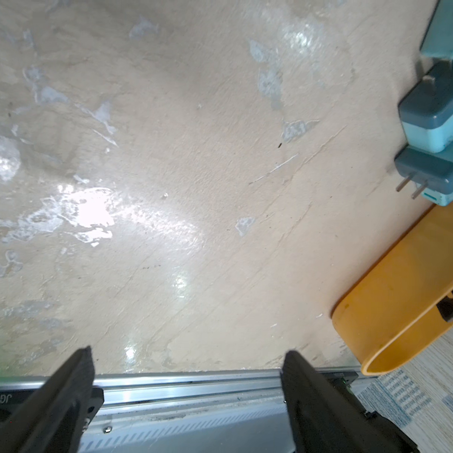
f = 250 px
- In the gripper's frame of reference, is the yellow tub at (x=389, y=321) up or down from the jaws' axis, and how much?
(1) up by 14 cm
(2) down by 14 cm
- 2
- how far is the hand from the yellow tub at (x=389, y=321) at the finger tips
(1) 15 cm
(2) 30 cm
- 2
